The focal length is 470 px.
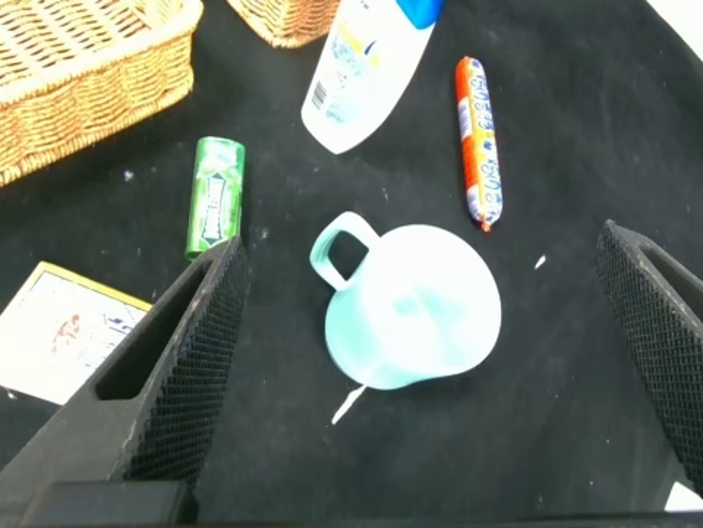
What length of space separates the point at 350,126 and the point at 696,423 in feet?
0.945

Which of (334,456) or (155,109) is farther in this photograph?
(155,109)

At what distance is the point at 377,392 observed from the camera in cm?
30.2

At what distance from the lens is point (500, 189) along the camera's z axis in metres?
0.377

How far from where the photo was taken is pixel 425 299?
23.6 cm

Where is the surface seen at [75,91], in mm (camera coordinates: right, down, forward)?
(-149, -93, 265)

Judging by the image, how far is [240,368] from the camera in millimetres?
284

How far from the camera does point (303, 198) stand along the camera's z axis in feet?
1.108

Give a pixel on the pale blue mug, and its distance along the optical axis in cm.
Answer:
[407,317], 22.8 cm

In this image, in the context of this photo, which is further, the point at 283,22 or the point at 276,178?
the point at 283,22

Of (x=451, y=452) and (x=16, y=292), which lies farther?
(x=451, y=452)

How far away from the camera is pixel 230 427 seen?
270mm

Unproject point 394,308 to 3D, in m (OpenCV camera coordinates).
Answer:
(0.021, 0.021, 0.227)

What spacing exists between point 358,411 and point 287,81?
0.252 m

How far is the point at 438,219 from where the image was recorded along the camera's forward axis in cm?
37.0

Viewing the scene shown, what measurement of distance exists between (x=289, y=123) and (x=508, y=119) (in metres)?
0.217

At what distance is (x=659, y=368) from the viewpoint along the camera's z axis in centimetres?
9.5

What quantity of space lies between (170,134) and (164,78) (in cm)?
3.5
